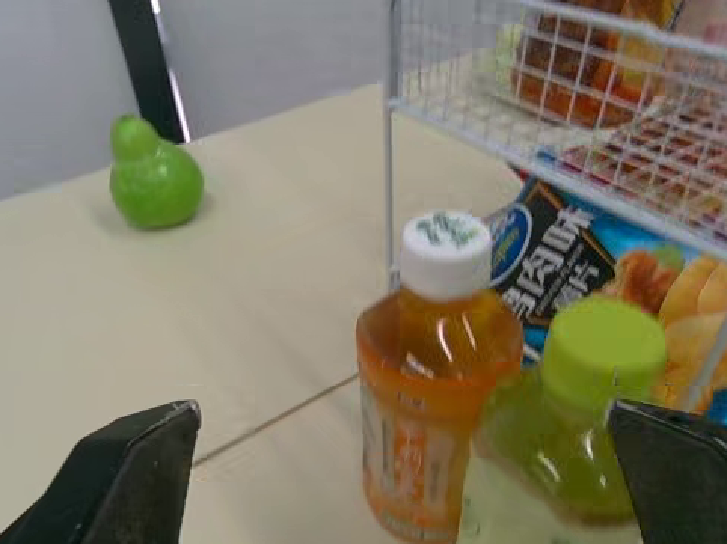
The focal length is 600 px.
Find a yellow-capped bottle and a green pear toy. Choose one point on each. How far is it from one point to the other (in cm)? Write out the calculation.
Yellow-capped bottle: pixel (548, 528), depth ~ 18.6 cm
Green pear toy: pixel (156, 177), depth ~ 46.2 cm
Difference in the image plane ~ 29.2 cm
Depth difference = 46.2 - 18.6 = 27.6 cm
Straight-line distance = sqrt(difference in the image plane**2 + depth difference**2) = sqrt(29.2**2 + 27.6**2) = 40.2 cm
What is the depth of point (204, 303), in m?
0.42
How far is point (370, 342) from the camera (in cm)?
22.3
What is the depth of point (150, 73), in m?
0.71
